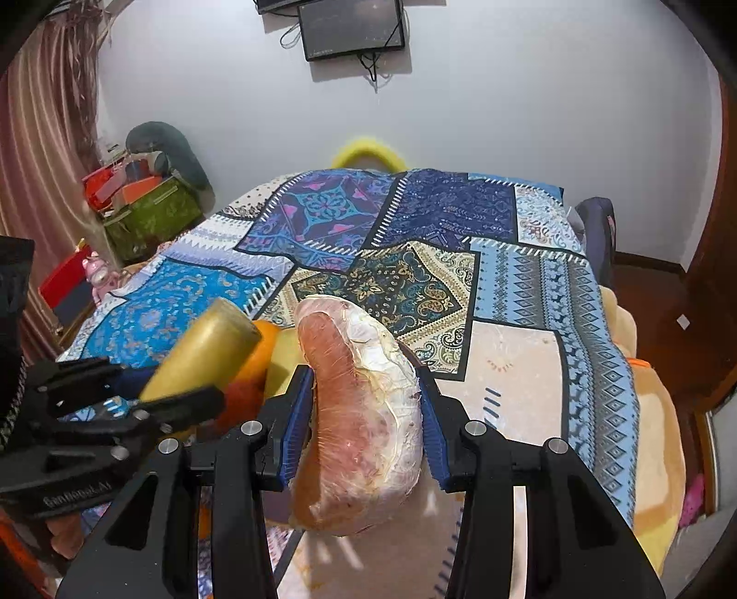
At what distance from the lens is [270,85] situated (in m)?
0.938

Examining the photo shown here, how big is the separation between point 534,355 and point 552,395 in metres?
0.043

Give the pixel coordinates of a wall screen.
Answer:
(352, 27)

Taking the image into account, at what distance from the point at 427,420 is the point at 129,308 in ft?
1.335

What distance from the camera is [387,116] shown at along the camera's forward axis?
987mm

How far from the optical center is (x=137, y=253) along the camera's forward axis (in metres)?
1.158

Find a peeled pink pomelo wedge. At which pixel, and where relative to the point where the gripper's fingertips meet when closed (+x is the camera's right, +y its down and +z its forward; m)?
(363, 414), offset (0.000, 0.002, -0.035)

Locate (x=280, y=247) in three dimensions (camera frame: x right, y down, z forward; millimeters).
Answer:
(-114, -83, 391)

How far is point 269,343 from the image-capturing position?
8.62 inches

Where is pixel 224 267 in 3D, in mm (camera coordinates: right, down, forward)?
(-198, -55, 380)

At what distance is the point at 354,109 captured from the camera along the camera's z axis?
38.80 inches

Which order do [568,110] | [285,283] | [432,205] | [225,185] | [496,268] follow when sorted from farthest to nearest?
[225,185] > [568,110] > [432,205] > [285,283] > [496,268]

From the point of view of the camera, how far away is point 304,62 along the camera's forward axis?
85.3 centimetres

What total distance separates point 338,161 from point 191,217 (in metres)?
0.898

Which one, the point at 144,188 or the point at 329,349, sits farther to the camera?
the point at 144,188

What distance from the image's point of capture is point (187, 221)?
1.327 metres

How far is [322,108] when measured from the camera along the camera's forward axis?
3.279ft

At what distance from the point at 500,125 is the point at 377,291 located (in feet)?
3.542

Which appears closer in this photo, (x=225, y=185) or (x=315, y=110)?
(x=315, y=110)
